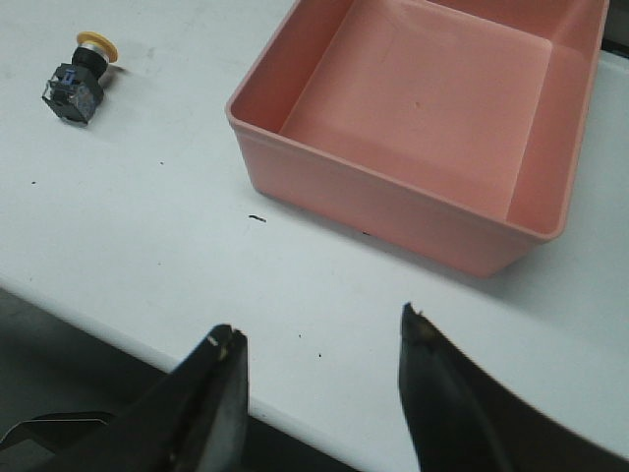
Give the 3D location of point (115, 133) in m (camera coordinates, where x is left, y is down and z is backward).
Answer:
(0.179, -0.083, -0.443)

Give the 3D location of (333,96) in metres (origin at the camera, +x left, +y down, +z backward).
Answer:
(-0.021, -0.124, -0.471)

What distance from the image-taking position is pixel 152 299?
0.374 meters

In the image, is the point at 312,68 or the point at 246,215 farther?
the point at 312,68

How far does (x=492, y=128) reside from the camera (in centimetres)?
46.3

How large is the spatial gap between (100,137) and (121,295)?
156mm

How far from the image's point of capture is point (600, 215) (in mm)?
427

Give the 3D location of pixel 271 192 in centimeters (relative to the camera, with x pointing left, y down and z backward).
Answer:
(3.4, -2.7, -41.0)

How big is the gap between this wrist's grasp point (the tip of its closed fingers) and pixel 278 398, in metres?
0.248

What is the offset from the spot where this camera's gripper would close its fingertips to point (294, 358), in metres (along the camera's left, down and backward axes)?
(0.016, 0.067, -0.243)

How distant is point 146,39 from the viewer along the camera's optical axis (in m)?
0.498

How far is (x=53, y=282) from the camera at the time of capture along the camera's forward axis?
375 millimetres

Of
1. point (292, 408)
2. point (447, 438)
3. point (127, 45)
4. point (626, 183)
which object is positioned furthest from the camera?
point (127, 45)

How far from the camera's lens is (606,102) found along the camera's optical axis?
48.7 cm

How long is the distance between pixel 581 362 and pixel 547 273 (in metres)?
0.071

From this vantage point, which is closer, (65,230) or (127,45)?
(65,230)

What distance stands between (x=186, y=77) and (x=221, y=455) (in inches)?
17.44

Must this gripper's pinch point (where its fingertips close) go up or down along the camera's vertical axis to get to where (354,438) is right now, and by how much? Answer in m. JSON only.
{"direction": "down", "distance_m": 0.115}

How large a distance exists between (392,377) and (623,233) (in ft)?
0.795

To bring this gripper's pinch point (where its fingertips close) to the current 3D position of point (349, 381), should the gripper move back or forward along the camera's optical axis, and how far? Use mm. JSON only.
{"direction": "forward", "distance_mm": 237}

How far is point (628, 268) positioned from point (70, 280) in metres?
0.450

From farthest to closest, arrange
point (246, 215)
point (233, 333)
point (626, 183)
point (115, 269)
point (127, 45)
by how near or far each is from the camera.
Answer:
point (127, 45)
point (626, 183)
point (246, 215)
point (115, 269)
point (233, 333)

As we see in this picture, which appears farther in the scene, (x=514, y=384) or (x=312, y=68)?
(x=312, y=68)

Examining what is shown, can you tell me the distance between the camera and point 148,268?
0.385 metres

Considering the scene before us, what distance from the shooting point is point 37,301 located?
1.221 ft

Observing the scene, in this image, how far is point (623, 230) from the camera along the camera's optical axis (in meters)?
0.422

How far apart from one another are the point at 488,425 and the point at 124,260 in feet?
1.191
